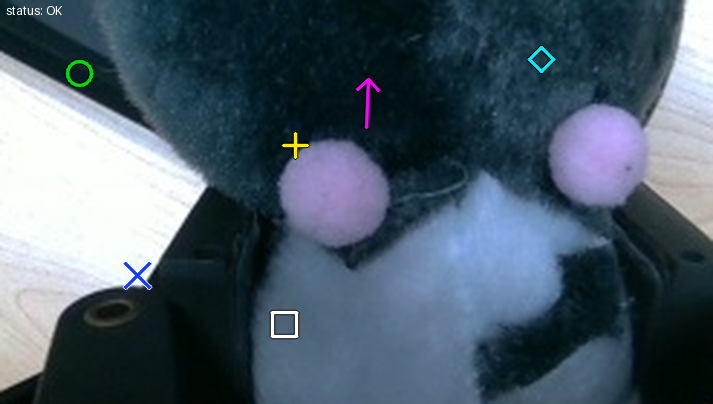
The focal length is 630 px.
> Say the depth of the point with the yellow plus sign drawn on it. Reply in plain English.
Roughly 7.2 centimeters.
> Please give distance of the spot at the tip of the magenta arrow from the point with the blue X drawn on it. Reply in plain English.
approx 20.4 centimeters
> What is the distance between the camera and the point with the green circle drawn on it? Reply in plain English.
Looks like 23.5 centimeters.
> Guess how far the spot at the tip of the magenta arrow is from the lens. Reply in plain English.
Somewhere near 6.8 centimeters.
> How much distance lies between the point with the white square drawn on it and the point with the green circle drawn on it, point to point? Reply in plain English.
~19.3 centimeters
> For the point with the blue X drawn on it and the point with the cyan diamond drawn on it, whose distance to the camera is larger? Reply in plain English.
That's the point with the blue X drawn on it.
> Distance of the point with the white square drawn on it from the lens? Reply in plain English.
Roughly 7.9 centimeters from the viewpoint.
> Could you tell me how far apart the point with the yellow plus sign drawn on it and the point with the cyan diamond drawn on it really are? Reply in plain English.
roughly 2.9 centimeters
